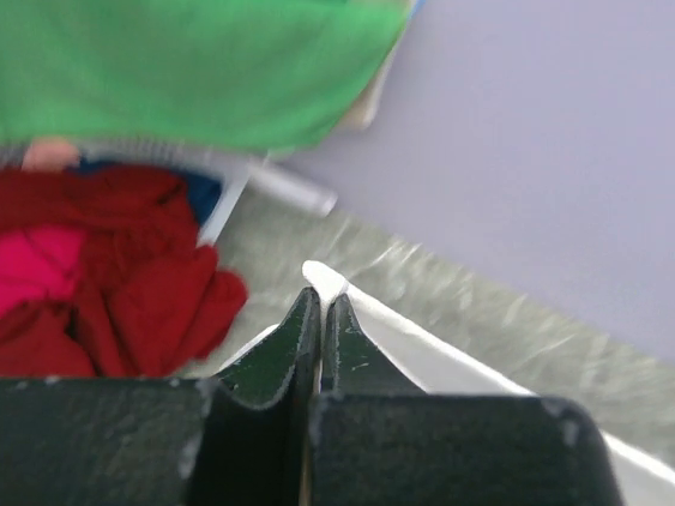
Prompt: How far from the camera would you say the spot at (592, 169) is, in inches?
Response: About 17.5 inches

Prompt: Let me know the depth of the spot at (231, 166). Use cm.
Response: About 51.6 centimetres

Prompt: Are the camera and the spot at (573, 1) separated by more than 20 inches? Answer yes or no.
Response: No

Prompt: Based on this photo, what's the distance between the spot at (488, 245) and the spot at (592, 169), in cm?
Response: About 18.9 centimetres

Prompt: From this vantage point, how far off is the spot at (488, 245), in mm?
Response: About 614 millimetres

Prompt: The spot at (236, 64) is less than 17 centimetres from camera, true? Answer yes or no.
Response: No

